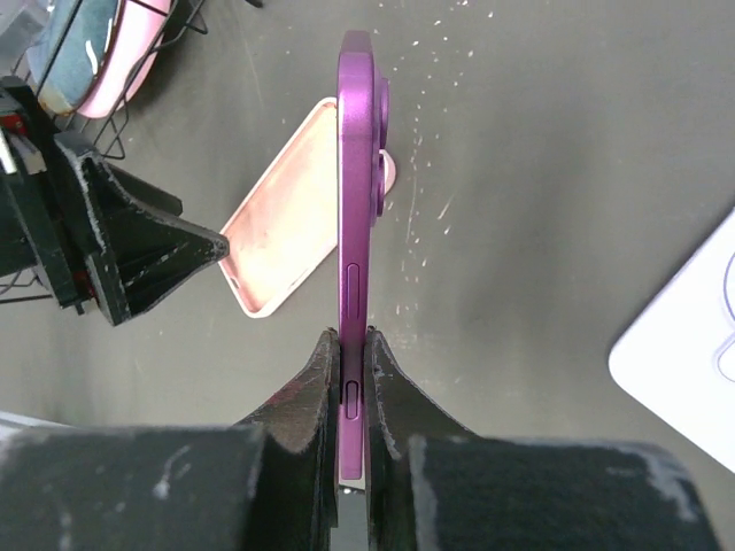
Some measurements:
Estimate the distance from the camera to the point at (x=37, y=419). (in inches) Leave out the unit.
21.3
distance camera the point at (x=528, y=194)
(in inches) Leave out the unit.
9.0
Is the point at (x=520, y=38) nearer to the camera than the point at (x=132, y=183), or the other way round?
point at (x=520, y=38)
